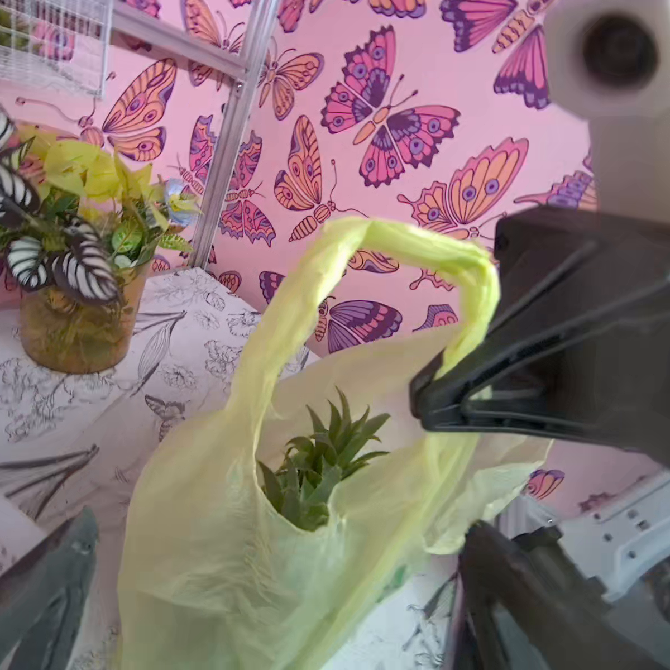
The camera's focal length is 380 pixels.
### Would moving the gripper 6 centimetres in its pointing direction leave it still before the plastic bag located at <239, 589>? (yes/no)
no

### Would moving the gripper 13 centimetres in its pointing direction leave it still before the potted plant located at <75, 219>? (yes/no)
yes

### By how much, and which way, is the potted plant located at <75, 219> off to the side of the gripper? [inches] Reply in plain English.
To be in line with the potted plant located at <75, 219>, the fingertips should slide 7.7 inches left.

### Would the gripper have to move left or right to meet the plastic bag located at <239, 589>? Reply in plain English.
The lateral correction needed for the plastic bag located at <239, 589> is to the left.

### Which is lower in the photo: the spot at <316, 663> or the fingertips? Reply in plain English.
The spot at <316, 663> is lower in the photo.

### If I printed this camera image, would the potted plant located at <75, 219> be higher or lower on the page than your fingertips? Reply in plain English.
The potted plant located at <75, 219> is higher in the camera image.

